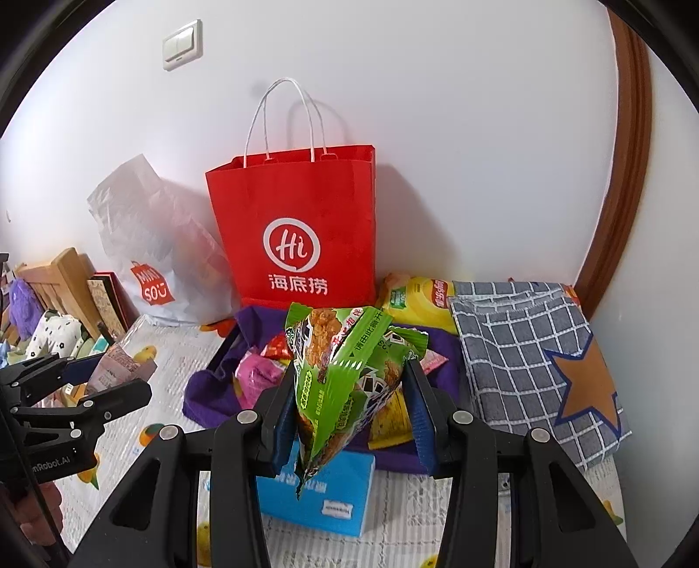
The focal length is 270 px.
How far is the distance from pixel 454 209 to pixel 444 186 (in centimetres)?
4.4

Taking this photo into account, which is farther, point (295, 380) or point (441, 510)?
point (441, 510)

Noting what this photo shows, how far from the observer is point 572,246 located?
40.6cm

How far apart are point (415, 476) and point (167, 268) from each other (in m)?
0.454

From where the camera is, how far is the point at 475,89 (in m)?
0.278

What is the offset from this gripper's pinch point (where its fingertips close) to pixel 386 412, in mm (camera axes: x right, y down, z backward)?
(34, 92, -150)

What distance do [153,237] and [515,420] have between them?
1.823ft

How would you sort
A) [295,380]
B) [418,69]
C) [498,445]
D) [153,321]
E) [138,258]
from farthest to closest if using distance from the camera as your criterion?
[153,321], [138,258], [418,69], [295,380], [498,445]

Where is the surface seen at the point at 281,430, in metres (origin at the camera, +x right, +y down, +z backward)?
(-0.023, 0.041, -0.074)

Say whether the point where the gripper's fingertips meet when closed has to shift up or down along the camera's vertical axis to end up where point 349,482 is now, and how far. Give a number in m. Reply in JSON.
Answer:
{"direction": "down", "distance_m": 0.132}

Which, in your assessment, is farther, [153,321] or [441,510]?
[153,321]

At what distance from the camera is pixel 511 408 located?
0.275m

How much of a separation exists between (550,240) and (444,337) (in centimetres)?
29.7

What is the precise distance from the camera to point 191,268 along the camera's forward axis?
0.378 metres

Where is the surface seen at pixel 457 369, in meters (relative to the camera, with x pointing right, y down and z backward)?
(0.137, 0.096, -0.334)

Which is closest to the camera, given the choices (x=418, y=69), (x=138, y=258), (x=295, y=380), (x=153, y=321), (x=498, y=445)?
(x=498, y=445)

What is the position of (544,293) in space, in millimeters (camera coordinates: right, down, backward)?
(334, -7, -390)

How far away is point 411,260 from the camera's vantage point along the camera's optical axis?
0.479 meters

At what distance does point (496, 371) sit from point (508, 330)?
0.327 feet

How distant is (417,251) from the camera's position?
1.528ft

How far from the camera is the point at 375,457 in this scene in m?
0.247

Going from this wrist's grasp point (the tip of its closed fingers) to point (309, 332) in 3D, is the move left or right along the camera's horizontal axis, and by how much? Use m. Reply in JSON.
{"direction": "left", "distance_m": 0.018}

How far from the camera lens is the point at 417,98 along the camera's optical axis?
0.304 metres

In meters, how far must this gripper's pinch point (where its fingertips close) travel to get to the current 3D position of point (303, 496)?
0.161

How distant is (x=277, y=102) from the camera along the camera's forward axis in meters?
0.322

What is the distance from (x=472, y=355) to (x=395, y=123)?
343mm

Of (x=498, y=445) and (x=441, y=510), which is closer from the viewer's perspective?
(x=498, y=445)
